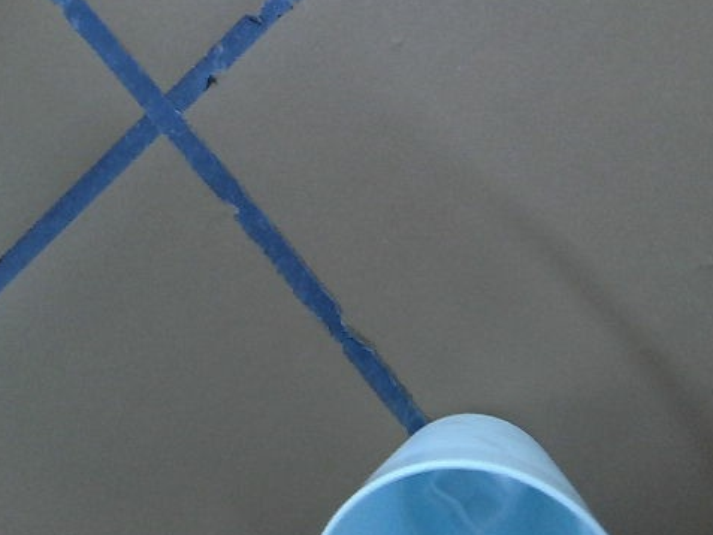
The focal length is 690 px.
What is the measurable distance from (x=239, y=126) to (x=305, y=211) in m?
0.040

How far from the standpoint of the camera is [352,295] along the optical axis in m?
0.245

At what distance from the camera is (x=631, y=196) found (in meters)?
0.225

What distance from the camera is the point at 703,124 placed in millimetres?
220

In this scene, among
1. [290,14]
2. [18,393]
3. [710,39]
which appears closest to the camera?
[710,39]

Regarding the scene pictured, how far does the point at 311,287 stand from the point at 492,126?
0.275 feet

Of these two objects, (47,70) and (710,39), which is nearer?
(710,39)

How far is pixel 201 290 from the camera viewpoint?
10.07 inches

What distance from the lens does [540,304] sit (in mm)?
233

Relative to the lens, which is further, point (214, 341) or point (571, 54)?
point (214, 341)

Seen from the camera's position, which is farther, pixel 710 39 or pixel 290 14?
pixel 290 14

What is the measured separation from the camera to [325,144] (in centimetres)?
24.4

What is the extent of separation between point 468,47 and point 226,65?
3.41 inches

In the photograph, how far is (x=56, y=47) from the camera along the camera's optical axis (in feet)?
0.859

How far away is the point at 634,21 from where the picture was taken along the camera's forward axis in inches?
8.76

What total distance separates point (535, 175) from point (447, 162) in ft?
0.097

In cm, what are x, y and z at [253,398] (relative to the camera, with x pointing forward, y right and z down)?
(25.4, -3.8, 4.8)

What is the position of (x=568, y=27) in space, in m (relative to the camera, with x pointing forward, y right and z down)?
(0.226, 0.069, -0.079)

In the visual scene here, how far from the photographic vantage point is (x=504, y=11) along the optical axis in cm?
23.0

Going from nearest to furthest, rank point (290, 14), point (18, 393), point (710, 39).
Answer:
point (710, 39), point (290, 14), point (18, 393)

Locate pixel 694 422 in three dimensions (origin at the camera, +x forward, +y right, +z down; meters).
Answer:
(0.225, 0.109, 0.050)

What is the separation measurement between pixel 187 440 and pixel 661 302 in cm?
17.4

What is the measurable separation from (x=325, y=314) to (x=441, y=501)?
0.075m
